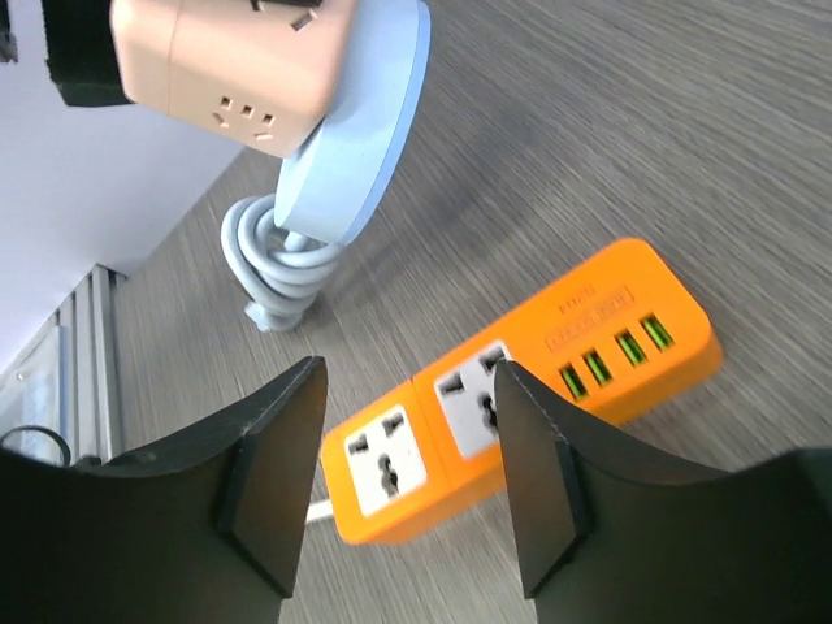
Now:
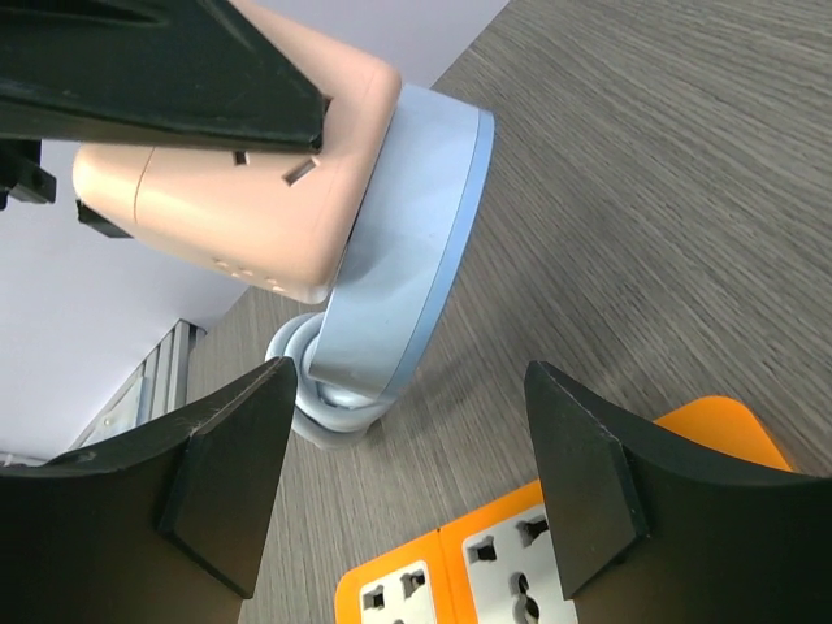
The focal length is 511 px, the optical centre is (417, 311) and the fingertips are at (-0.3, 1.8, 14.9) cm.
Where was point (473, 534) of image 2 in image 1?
[442, 375]
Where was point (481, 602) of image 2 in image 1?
[454, 421]
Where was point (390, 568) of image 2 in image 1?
[370, 418]
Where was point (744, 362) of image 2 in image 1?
[641, 227]
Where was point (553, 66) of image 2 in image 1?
[476, 2]
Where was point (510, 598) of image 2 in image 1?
[479, 413]
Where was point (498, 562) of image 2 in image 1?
[466, 389]
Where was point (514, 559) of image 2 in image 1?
[479, 384]
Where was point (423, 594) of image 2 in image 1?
[403, 430]
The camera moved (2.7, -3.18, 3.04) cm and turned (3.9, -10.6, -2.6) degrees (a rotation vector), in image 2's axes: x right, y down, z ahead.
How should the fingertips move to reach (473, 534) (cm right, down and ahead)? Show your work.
Same point in image 1: (442, 375)
Lens distortion: small
Without the rotation = (442, 375) rotated by (-3.9, 10.6, 2.6) degrees = (536, 416)
Shift in y = 416 - 534 = -118 px
Pixels from centre = 416 - 311 = 105 px
Depth = (focal length * move down - pixels from centre * move ahead) / shift = (511 * (-3.18) - 105 * 3.04) / (-118) = (-1624.98 - 319.2) / (-118) = -1944.18 / (-118) = 16.5 cm
Right of the camera = (x - centre x) * depth / focal length = (473 - 417) * 16.5 / 511 = 1.8 cm
Down from the camera = (y - centre y) * depth / focal length = (534 - 311) * 16.5 / 511 = 7.2 cm
From the fingertips = (right, down, depth) - fingertips = (1.8, 7.2, 16.5) - (-0.3, 1.8, 14.9) = (2.1, 5.4, 1.6) cm
Between the fingers? no
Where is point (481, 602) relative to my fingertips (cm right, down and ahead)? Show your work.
Same point in image 1: (454, 421)
Lens distortion: small
Without the rotation = (454, 421) rotated by (-3.9, 10.6, 2.6) degrees = (547, 466)
Shift in y = 466 - 602 = -136 px
Pixels from centre = 466 - 311 = 155 px
Depth = (focal length * move down - pixels from centre * move ahead) / shift = (511 * (-3.18) - 155 * 3.04) / (-136) = (-1624.98 - 471.2) / (-136) = -2096.18 / (-136) = 15.4 cm
Right of the camera = (x - centre x) * depth / focal length = (481 - 417) * 15.4 / 511 = 1.9 cm
Down from the camera = (y - centre y) * depth / focal length = (602 - 311) * 15.4 / 511 = 8.8 cm
From the fingertips = (right, down, depth) - fingertips = (1.9, 8.8, 15.4) - (-0.3, 1.8, 14.9) = (2.2, 7.0, 0.5) cm
Between the fingers? no
